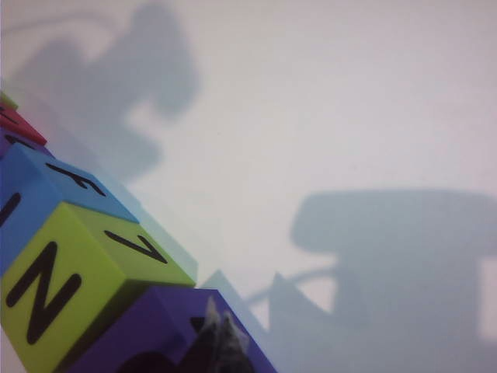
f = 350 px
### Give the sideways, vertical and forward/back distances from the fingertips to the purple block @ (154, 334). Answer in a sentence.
For the tool tip to get to the purple block @ (154, 334), move it 0.023 m to the left, 0.019 m down and 0.010 m forward.

